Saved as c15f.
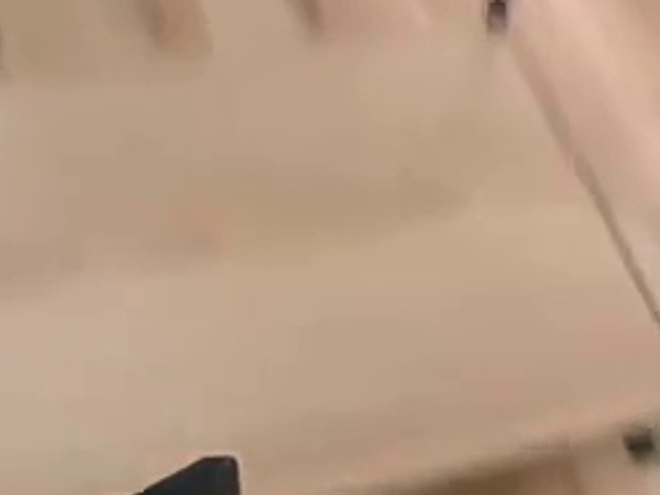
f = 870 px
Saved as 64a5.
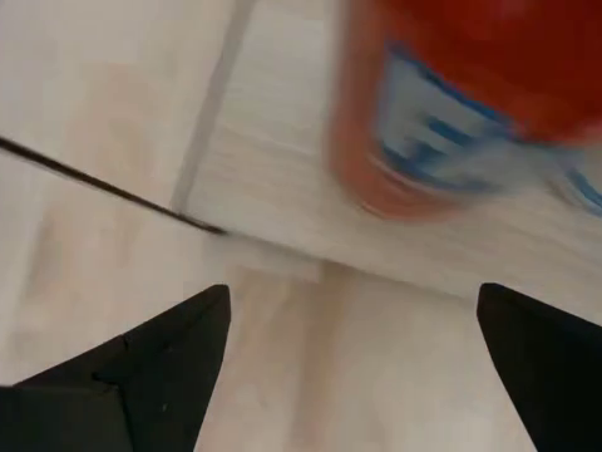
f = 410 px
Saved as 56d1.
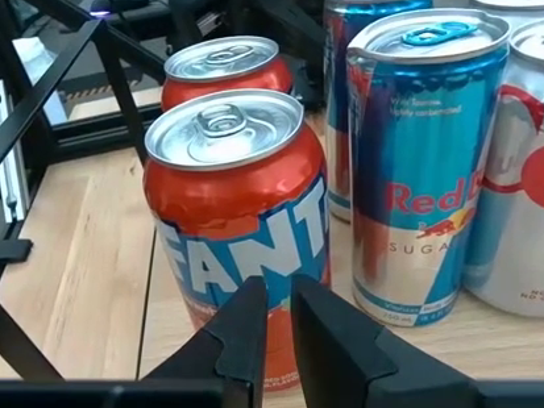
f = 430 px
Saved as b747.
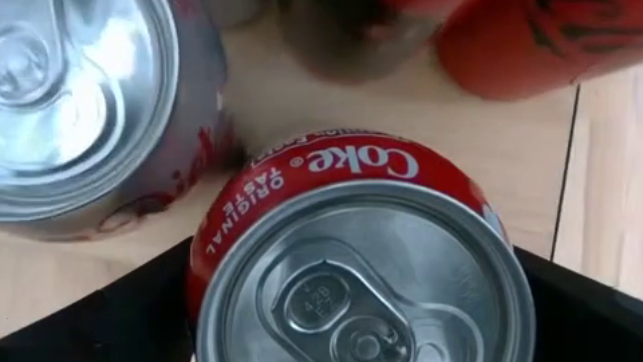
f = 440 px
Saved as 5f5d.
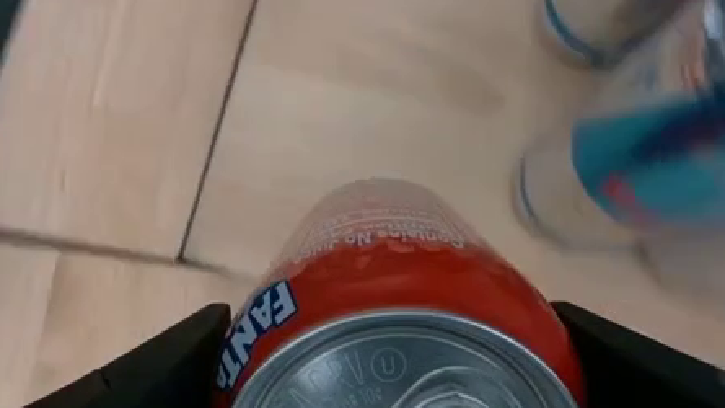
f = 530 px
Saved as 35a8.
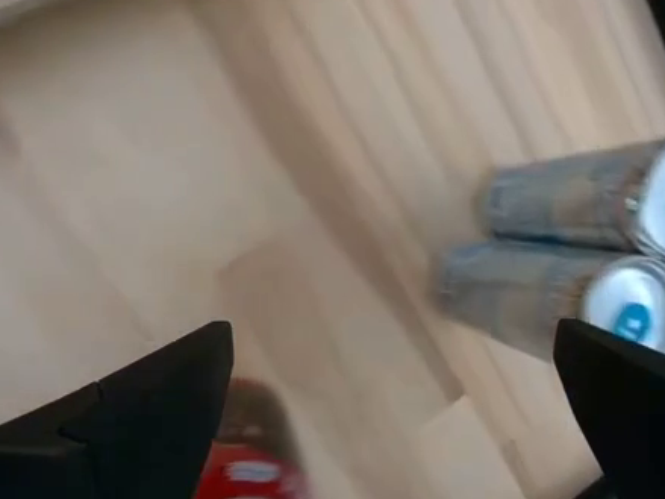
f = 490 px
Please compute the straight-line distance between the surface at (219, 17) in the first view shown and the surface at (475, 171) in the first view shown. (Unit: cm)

The vector from the surface at (219, 17) in the first view shown to the surface at (475, 171) in the first view shown has a length of 15.8 centimeters.

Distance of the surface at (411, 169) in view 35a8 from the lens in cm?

Relative to the camera, the surface at (411, 169) in view 35a8 sits at a depth of 30.1 centimeters.

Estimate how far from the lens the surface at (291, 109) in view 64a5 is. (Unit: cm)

The camera depth at the surface at (291, 109) in view 64a5 is 17.4 centimeters.

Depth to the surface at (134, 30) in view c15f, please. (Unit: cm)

The surface at (134, 30) in view c15f appears at a camera distance of 41.7 centimeters.

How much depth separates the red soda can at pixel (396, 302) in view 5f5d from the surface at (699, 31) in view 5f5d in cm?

Subtracting the depth of the red soda can at pixel (396, 302) in view 5f5d from that of the surface at (699, 31) in view 5f5d gives 2.9 centimeters.

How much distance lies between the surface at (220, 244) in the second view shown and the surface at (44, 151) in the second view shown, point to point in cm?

A straight line from the surface at (220, 244) in the second view shown to the surface at (44, 151) in the second view shown would be 9.6 centimeters long.

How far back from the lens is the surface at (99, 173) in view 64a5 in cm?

As far as I can tell, the surface at (99, 173) in view 64a5 is 20.0 centimeters from the camera.

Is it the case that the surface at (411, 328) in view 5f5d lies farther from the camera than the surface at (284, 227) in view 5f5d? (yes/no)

No.

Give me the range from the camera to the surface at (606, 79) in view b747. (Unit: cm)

The range from the camera to the surface at (606, 79) in view b747 is 26.3 centimeters.

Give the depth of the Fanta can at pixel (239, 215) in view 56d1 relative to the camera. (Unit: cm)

Relative to the camera, the Fanta can at pixel (239, 215) in view 56d1 sits at a depth of 12.7 centimeters.

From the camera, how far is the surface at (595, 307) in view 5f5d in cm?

The surface at (595, 307) in view 5f5d has a depth from the camera of 23.2 centimeters.

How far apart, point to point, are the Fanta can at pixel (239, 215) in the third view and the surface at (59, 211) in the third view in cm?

The distance of the Fanta can at pixel (239, 215) in the third view from the surface at (59, 211) in the third view is about 34.4 centimeters.

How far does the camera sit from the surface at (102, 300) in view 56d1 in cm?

The distance between the lens and the surface at (102, 300) in view 56d1 is 30.4 centimeters.

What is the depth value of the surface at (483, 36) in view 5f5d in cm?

In camera coordinates, the surface at (483, 36) in view 5f5d has a depth of 25.1 centimeters.

